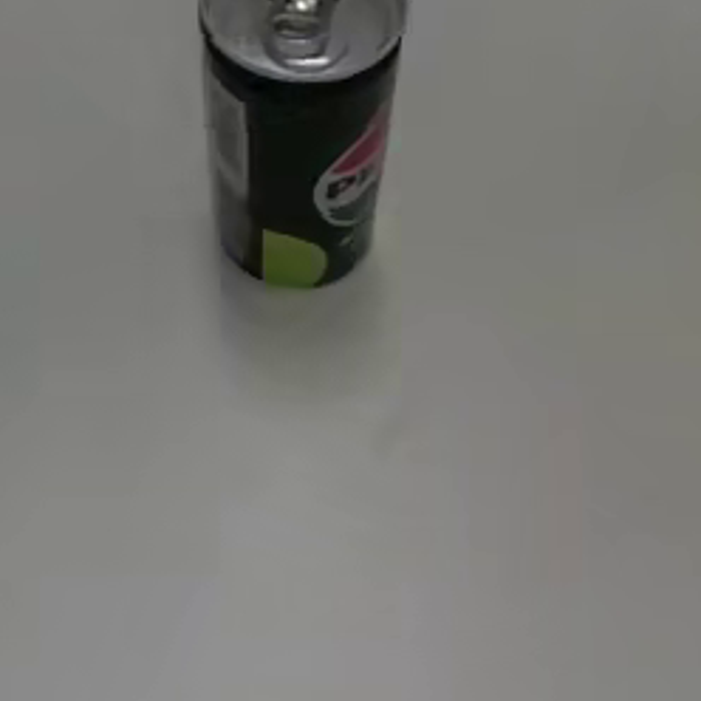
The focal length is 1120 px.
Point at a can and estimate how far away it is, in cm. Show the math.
Pixel: (301, 52)
Edge pixels: (207, 105), (391, 105)
Apparent size = 391 - 207 = 184 px
Actual size: about 4.8 cm
Distance = focal length * actual size / apparent size = 1120 * 4.8 / 184 = 29.2 cm
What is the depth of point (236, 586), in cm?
31.5
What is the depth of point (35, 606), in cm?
30.8
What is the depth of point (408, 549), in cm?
32.5
